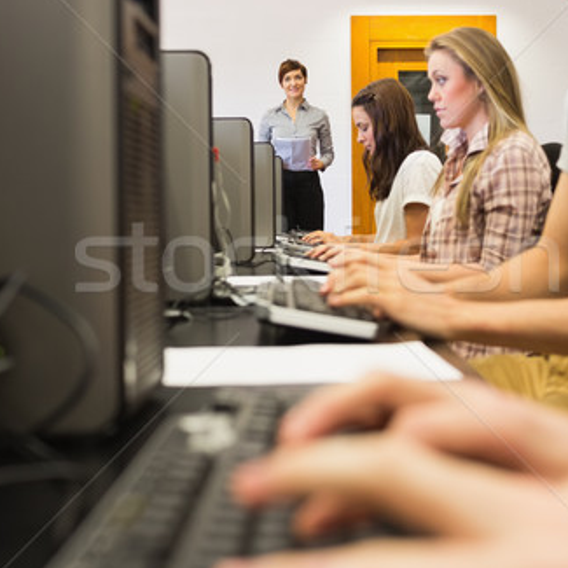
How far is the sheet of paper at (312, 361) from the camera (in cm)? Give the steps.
Endpoints: (164, 367), (447, 361)
True size ≈ 32.6 cm
Size in pixels = √((447 - 164)² + (367 - 361)²) = 283 px
Focal length ≈ 670 px
Distance = focal length · true size / size in pixels = 670 · 32.6 / 283 = 77.2 cm
